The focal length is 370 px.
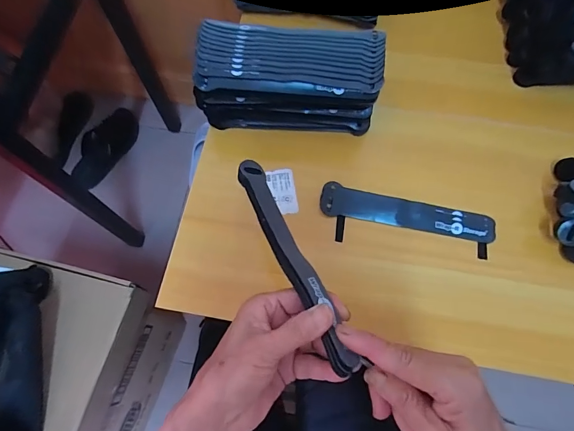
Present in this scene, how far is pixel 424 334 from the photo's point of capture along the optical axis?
391 millimetres

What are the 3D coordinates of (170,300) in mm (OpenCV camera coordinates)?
(-127, 93, 400)

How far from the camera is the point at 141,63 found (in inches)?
31.80

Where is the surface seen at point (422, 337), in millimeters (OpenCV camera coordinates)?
(145, 130, 390)

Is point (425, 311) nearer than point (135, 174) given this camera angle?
Yes

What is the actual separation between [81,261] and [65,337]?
46.7 cm

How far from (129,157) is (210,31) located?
0.737 meters

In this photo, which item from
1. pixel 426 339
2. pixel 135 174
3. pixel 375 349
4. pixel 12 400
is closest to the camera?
pixel 375 349

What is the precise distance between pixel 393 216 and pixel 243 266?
18.7 cm

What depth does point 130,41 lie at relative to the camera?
2.488 ft

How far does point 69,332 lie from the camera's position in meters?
0.532

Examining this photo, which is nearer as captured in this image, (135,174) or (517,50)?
(517,50)

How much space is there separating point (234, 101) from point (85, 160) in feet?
2.412

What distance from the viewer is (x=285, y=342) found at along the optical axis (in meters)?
0.235

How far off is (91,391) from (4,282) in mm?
194

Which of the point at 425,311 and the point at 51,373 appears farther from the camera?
the point at 51,373

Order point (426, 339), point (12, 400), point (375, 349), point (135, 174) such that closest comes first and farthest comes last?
point (375, 349) → point (426, 339) → point (12, 400) → point (135, 174)

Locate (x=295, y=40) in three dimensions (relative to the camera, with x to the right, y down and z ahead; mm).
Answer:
(10, -194, 405)

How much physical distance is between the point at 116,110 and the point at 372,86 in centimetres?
91.7

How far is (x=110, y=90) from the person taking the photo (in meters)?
1.036

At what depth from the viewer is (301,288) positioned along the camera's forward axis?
0.863 feet

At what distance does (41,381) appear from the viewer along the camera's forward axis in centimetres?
49.1

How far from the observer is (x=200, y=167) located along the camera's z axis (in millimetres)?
461
